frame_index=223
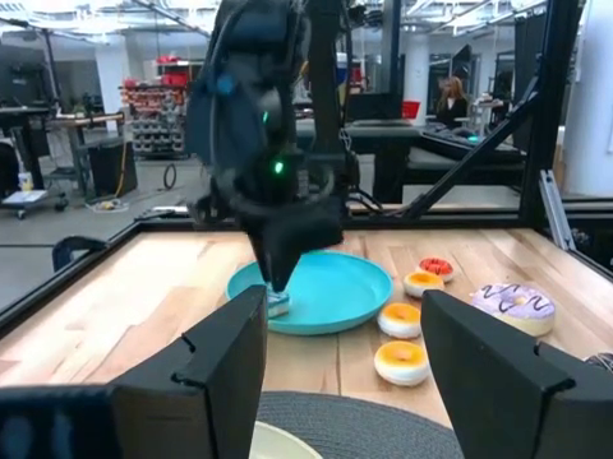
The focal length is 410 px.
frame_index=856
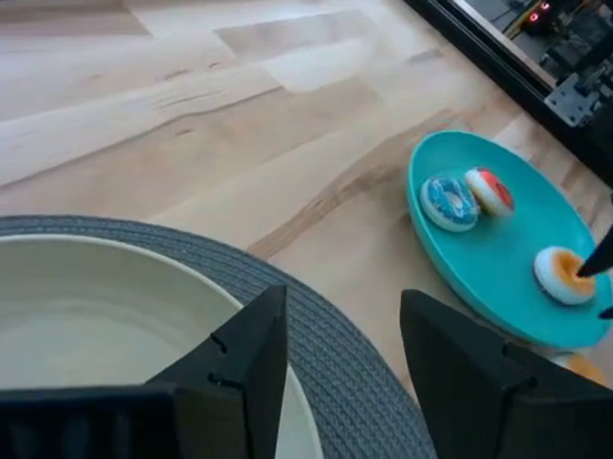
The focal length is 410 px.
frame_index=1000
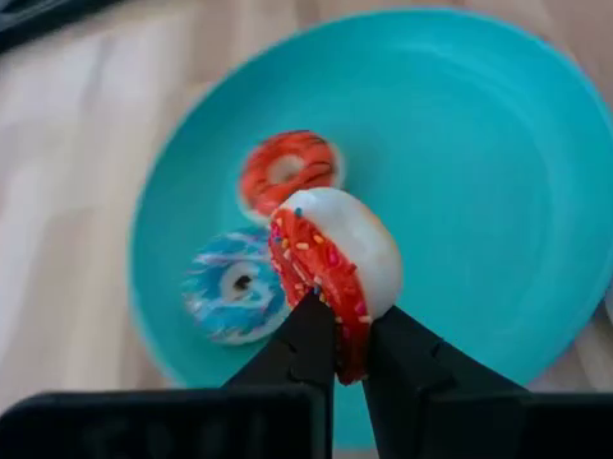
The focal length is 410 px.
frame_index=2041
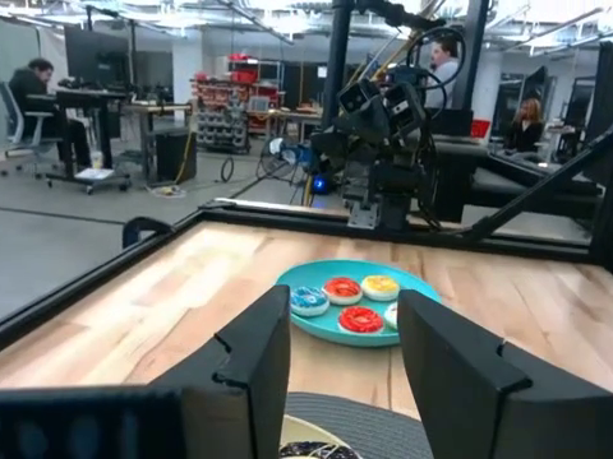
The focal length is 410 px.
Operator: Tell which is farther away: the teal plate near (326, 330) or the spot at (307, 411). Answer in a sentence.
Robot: Of the pair the teal plate near (326, 330) and the spot at (307, 411), the one farther out is the teal plate near (326, 330).
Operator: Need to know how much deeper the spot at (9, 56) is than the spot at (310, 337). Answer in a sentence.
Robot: The distance from the camera to the spot at (9, 56) exceeds that to the spot at (310, 337) by 3532 mm.
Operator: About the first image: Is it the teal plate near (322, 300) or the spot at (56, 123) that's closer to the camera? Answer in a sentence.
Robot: Of the teal plate near (322, 300) and the spot at (56, 123), the one in front from the camera's view is the teal plate near (322, 300).
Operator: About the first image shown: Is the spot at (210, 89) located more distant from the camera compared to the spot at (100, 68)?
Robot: nope
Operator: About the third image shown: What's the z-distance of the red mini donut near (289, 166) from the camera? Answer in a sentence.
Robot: From where the picture was taken, the red mini donut near (289, 166) is about 197 mm away.
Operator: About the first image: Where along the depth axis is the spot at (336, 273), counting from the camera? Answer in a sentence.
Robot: The distance between the lens and the spot at (336, 273) is 536 mm.
